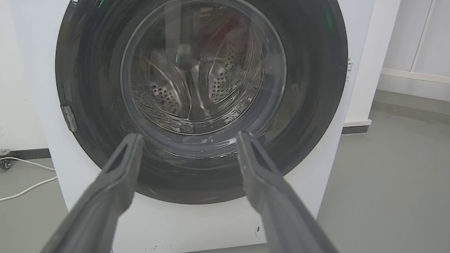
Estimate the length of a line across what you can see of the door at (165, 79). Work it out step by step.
Physical size ≈ 48.8 cm
Endpoints: (56, 79), (344, 79)
Apparent size = 344 - 56 = 288 px
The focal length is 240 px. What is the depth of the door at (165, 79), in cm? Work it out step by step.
Depth = focal length * physical size / apparent size = 240 * 48.8 / 288 = 40.7 cm
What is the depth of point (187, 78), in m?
0.496
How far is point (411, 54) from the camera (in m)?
1.497
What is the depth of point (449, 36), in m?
1.352
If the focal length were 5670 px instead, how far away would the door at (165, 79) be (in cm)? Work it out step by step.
Depth = focal length * physical size / apparent size = 5670 * 48.8 / 288 = 960.8 cm
